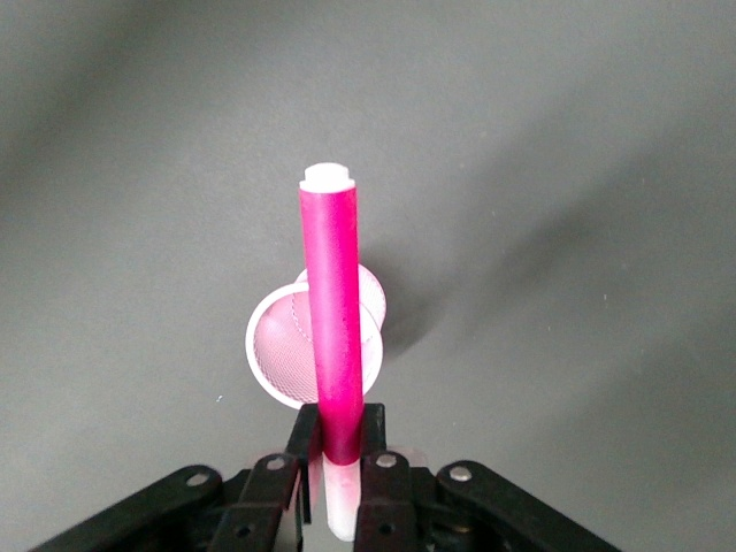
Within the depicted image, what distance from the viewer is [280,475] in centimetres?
11.3

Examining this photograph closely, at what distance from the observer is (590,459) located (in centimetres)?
39.4

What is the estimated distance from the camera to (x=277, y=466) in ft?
0.38

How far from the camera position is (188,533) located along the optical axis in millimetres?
107

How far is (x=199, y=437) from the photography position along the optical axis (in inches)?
16.82

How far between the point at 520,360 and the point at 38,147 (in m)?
0.45

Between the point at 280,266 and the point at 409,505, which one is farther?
the point at 280,266

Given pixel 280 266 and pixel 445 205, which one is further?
pixel 280 266

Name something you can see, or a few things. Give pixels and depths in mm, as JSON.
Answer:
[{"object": "pink marker", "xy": [331, 312], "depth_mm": 124}, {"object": "pink cup", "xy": [278, 360], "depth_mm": 316}]

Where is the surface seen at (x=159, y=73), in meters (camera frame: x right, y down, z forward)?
(-0.167, -0.164, 0.348)

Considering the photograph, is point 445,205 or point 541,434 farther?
point 541,434

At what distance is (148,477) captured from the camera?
1.460ft

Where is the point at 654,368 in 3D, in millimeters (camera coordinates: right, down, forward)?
(236, 73, 369)

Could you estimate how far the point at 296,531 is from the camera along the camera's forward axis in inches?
4.50

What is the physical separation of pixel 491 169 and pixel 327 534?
0.38 metres

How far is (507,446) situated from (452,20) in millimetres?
353

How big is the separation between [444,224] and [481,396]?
15.4cm

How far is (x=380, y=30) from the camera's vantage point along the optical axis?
1.070ft
